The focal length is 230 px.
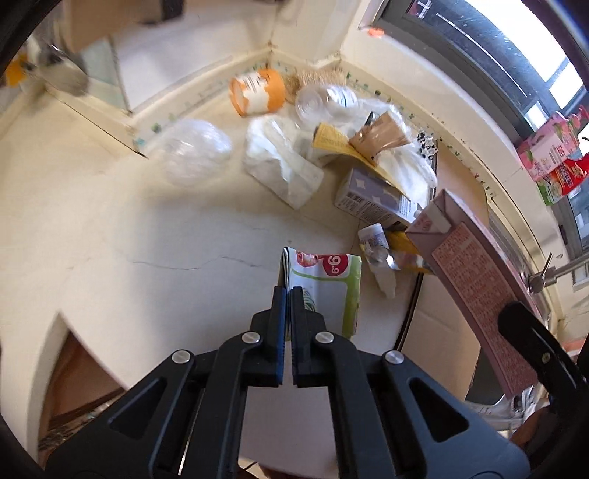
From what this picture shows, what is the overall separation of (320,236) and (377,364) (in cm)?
15.3

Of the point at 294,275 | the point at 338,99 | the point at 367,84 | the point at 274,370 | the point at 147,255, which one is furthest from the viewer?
the point at 367,84

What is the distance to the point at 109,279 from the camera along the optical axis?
0.150 meters

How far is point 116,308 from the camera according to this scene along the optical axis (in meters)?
0.143

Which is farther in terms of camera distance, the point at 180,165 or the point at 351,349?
the point at 180,165

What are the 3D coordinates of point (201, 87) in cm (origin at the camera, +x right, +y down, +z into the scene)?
(-11.3, -18.4, 23.1)

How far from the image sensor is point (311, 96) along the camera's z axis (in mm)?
220

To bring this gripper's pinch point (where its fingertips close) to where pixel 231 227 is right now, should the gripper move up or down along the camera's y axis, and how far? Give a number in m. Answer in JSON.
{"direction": "up", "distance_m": 0.038}

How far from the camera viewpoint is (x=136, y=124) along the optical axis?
179mm

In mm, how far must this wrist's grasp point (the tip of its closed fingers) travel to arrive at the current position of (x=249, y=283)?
61

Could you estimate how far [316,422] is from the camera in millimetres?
145

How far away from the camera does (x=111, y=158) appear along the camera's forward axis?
0.189 meters

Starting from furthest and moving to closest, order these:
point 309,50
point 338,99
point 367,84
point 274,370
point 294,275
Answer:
point 367,84 > point 309,50 > point 338,99 > point 294,275 > point 274,370

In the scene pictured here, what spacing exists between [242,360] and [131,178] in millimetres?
215

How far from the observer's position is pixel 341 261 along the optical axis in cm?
12.5

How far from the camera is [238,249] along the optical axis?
19.0cm

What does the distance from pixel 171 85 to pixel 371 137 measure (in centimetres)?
22.8

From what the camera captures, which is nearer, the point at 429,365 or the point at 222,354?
the point at 222,354

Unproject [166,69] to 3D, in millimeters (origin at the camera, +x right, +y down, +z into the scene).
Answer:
(-136, -178, 174)

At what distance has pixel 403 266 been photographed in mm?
193

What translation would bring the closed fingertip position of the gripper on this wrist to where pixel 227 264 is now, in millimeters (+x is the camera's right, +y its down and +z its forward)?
(-51, -8, 52)

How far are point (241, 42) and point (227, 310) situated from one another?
13.56 inches

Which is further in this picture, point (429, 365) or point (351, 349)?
point (429, 365)

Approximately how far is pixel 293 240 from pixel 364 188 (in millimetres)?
81

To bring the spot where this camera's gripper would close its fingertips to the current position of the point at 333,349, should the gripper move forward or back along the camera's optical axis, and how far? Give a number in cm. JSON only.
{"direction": "back", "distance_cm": 6.1}

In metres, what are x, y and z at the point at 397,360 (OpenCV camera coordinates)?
(0.036, 0.043, 0.060)

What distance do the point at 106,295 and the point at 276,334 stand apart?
0.168m
